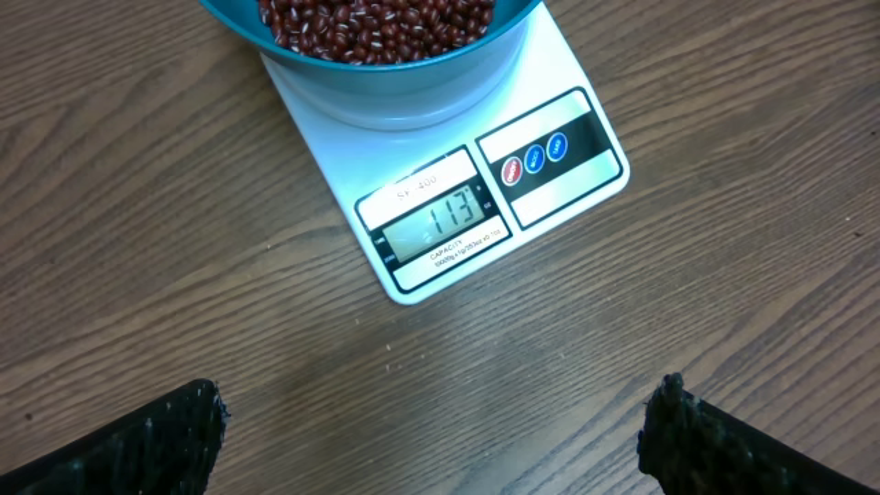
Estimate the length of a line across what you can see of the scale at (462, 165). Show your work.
Physical size: about 15.0 cm
Opposite edges: (330, 185), (574, 56)
Size in the image = sqrt((574 - 330)^2 + (185 - 56)^2) = 276 px
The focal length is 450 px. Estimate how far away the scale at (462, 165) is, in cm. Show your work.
Distance = focal length * physical size / size in the image = 450 * 15.0 / 276 = 24.5 cm
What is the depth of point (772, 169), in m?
0.268
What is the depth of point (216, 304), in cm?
24.4
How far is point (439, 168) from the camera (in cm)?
23.5
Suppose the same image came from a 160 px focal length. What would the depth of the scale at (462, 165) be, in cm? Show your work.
Distance = focal length * physical size / size in the image = 160 * 15.0 / 276 = 8.7 cm
